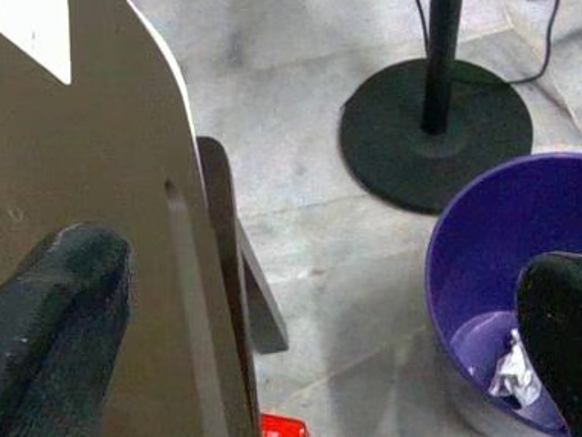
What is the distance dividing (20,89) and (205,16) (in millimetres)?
994

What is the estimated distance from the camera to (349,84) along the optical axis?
1023mm

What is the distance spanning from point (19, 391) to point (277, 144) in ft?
3.05

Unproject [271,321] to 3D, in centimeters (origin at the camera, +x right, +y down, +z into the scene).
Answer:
(-2.4, 12.3, 73.4)

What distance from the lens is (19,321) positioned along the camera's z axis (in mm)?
67

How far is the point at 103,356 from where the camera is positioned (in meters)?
0.09

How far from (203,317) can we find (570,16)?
1.01 metres

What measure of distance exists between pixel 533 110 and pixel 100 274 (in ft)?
3.22

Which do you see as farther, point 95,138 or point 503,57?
point 503,57

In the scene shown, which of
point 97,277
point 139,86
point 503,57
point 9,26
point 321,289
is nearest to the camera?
point 97,277

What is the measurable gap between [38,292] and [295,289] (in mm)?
800

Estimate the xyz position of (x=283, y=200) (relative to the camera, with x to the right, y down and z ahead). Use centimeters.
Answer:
(-1.2, -2.6, 93.3)

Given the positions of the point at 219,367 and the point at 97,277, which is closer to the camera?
the point at 97,277

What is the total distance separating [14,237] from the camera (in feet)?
0.56

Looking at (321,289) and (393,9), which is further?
(393,9)

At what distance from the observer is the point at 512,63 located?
100.8cm

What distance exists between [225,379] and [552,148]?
0.81m

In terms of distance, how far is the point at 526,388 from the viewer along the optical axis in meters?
0.72

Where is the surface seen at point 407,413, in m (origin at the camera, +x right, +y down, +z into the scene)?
(0.146, 0.246, 0.777)

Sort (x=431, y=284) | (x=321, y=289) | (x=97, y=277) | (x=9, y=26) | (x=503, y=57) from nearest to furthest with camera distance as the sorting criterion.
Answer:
(x=97, y=277) < (x=9, y=26) < (x=431, y=284) < (x=321, y=289) < (x=503, y=57)

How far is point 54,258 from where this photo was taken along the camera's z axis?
0.08 meters

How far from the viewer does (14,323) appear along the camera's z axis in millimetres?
67

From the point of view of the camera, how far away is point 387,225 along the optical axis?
898 millimetres
